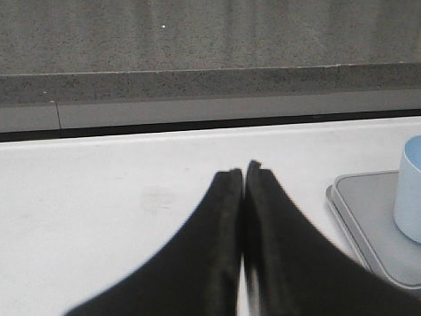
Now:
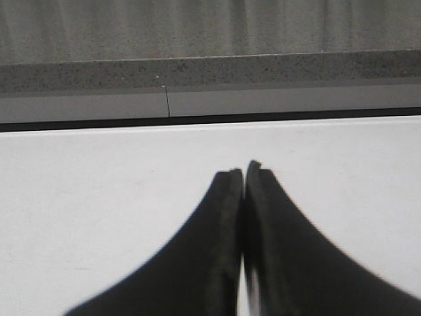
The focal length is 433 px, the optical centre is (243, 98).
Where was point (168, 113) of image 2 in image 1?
[58, 126]
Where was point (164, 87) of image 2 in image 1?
[52, 102]
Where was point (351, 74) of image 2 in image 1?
[246, 89]
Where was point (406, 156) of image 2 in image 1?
[291, 172]
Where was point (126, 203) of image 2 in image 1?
[12, 242]
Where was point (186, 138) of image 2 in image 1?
[79, 156]
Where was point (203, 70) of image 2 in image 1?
[97, 85]
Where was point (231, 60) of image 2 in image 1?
[126, 76]
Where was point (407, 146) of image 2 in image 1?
[293, 160]
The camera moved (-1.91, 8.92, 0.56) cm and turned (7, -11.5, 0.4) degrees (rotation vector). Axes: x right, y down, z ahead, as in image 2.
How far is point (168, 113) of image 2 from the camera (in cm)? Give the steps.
Match in image 1: (58, 126)
Lens distortion: small
With the camera's turn undone = (58, 126) rotated by (-7, 11.5, -0.4) degrees = (152, 178)
Shift in y = 178 − 113 = 65 px
Pixels from centre = 178 − 98 = 80 px
Depth = (focal length × move down − pixels from centre × move ahead) / shift = (433 × 8.92 − 80 × 0.56) / 65 = (3862.36 − 44.8) / 65 = 3817.56 / 65 = 58.7 cm
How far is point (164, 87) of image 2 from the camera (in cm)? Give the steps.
Match in image 1: (52, 102)
Lens distortion: small
With the camera's turn undone = (52, 102) rotated by (-7, 11.5, -0.4) degrees = (148, 154)
Shift in y = 154 − 87 = 67 px
Pixels from centre = 154 − 98 = 56 px
Depth = (focal length × move down − pixels from centre × move ahead) / shift = (433 × 8.92 − 56 × 0.56) / 67 = (3862.36 − 31.36) / 67 = 3831 / 67 = 57.2 cm
